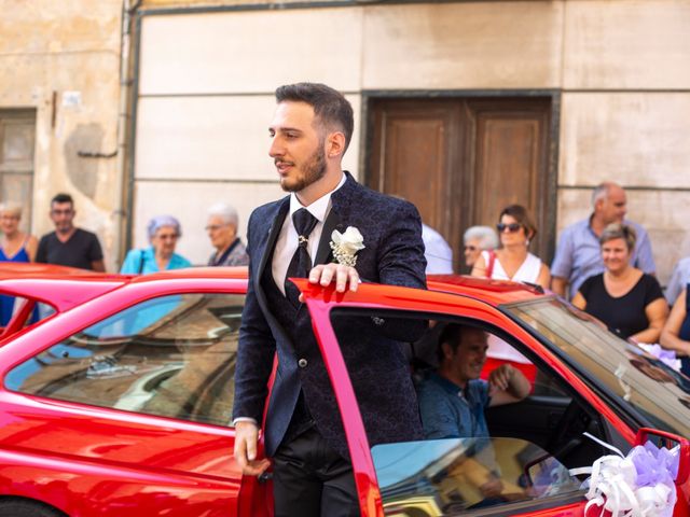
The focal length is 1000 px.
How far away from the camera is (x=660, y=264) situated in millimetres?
7820

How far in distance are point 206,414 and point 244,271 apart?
0.58m

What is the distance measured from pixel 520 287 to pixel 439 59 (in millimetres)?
5063

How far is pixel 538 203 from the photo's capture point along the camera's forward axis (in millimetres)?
8406

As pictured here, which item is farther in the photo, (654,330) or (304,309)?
(654,330)

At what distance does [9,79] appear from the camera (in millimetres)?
9883

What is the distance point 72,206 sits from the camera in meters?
8.27

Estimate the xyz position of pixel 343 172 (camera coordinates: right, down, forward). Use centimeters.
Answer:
(0, -24, 284)

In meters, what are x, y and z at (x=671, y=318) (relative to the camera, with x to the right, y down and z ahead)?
(1.84, 0.34, 5.67)

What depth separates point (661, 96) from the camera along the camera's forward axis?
309 inches

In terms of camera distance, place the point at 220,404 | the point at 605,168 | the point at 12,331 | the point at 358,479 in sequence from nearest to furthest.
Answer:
the point at 358,479
the point at 220,404
the point at 12,331
the point at 605,168

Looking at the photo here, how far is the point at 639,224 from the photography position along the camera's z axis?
7602 millimetres

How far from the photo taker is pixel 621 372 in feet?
10.5

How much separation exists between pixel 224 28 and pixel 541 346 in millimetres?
6782

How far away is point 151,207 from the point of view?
9305 millimetres

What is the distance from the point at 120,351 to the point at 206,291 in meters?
0.39

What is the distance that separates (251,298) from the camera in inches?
113

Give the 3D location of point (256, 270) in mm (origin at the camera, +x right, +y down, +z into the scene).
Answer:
(-248, 35, 2793)

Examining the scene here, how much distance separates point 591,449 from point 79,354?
1.81 metres

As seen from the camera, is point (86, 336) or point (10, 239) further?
point (10, 239)

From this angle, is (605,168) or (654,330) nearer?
(654,330)

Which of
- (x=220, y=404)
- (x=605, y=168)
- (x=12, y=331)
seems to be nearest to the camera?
(x=220, y=404)

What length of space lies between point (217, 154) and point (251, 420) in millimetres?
6469
